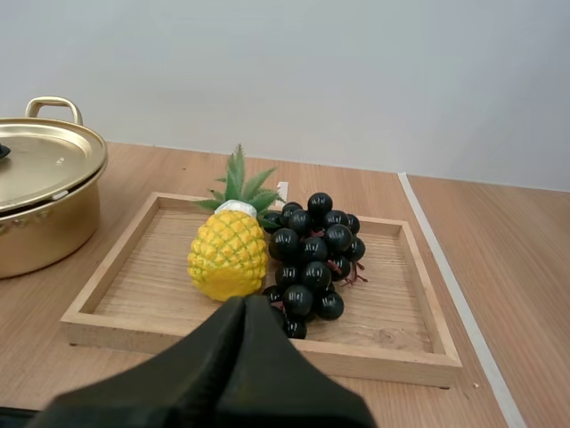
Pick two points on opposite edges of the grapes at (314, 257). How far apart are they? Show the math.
Actual size ≈ 9.9 cm
Edge pixels: (314, 193), (314, 316)
Size in pixels = 316 − 193 = 123 px
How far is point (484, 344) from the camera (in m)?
0.27
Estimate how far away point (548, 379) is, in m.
0.25
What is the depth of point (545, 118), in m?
0.43
